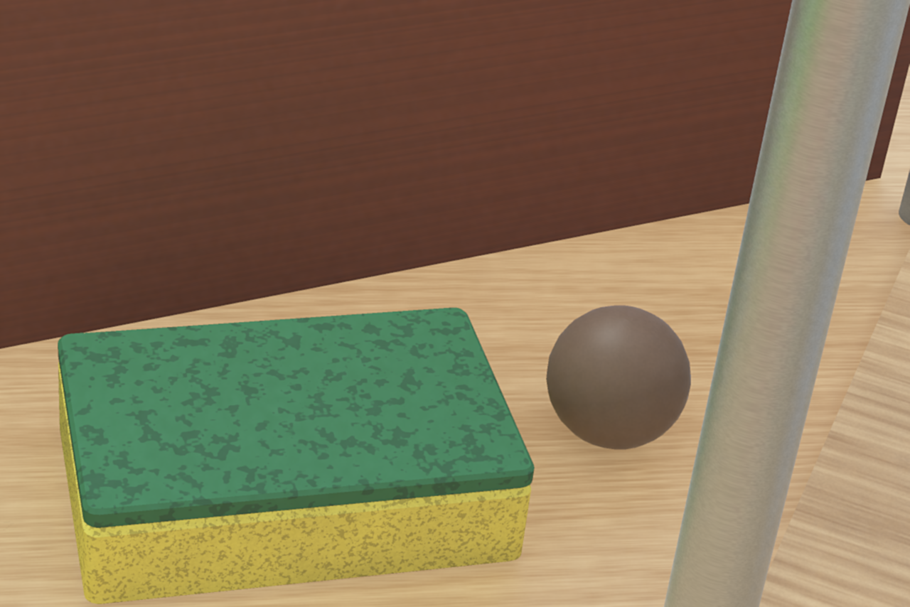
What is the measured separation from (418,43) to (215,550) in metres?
0.169

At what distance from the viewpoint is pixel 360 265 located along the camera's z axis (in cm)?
60.4

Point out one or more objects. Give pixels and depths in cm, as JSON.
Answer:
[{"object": "sponge", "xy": [286, 453], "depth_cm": 48.6}]

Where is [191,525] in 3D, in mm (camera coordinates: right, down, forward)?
(-63, 53, 472)

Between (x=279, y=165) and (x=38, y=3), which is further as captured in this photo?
(x=279, y=165)

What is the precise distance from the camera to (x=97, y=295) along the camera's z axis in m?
0.566

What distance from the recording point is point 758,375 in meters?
0.358

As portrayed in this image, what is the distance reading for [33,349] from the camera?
562mm

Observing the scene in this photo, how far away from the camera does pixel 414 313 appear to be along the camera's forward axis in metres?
0.540

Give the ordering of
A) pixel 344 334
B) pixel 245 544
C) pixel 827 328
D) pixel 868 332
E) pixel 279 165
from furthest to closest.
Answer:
1. pixel 868 332
2. pixel 279 165
3. pixel 344 334
4. pixel 245 544
5. pixel 827 328

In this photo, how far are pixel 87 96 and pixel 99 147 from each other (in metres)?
0.017

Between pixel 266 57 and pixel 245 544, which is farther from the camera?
pixel 266 57

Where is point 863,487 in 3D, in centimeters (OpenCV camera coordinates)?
(11.1, 5.0, 53.7)

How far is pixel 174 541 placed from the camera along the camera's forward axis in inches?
18.61

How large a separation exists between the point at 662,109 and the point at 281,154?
131 mm

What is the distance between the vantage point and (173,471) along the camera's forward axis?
1.561ft

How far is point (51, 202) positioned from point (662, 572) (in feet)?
0.635

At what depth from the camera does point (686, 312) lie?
2.000 feet
